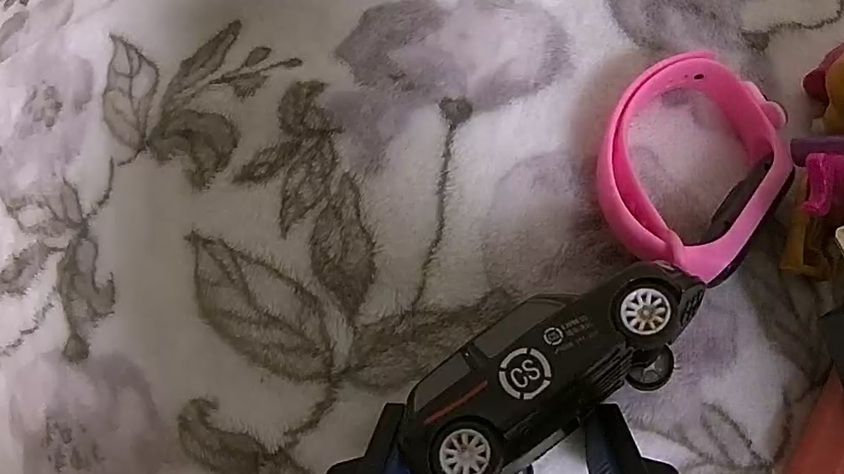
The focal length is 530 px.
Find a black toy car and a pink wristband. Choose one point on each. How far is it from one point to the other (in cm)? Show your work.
Black toy car: at (509, 393), depth ≈ 9.9 cm
Pink wristband: at (757, 122), depth ≈ 12.7 cm
Offset across the image ≈ 9.4 cm
Depth offset = 12.7 − 9.9 = 2.8 cm
Total distance = √(offset across the image² + depth offset²) = √(9.4² + 2.8²) = 9.8 cm
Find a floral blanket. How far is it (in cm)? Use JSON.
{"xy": [234, 99], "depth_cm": 13.7}
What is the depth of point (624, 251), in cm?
13.2
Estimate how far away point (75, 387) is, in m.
0.122
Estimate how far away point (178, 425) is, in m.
0.121
